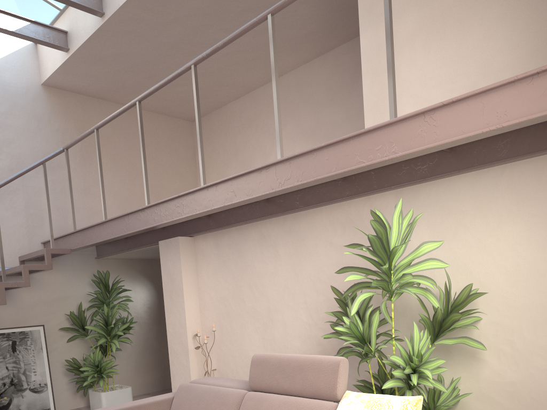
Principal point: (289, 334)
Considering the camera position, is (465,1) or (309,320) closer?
(465,1)

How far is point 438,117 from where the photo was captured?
245 cm

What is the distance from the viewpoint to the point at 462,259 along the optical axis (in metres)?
3.17

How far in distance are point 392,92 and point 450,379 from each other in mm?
1846

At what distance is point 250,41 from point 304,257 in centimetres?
311

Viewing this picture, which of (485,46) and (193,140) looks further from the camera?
(193,140)

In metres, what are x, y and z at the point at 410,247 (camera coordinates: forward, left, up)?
(3.42, -0.85, 0.61)

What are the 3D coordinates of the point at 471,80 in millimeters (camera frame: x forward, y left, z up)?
(3099, -1165, 1627)

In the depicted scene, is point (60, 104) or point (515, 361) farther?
point (60, 104)

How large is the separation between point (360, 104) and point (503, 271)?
11.7 feet

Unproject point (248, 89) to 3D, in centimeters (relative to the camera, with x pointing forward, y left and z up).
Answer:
(682, 59, 345)

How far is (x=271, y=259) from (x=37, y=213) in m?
3.69

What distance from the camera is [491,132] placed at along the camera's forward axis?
2.28 m

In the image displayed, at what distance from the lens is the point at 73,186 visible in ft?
21.5

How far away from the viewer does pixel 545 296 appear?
2845mm

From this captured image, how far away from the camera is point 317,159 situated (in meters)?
3.02

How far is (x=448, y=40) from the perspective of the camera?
3.17 meters

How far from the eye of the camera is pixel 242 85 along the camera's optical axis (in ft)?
21.9

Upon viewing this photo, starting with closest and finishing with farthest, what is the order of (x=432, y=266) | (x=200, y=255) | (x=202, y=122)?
(x=432, y=266) < (x=200, y=255) < (x=202, y=122)

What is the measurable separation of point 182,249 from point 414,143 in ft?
10.2

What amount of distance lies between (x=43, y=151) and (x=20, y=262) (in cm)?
150

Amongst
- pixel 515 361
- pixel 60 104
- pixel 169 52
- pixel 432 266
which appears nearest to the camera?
pixel 432 266

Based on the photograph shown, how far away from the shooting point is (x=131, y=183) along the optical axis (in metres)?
7.16
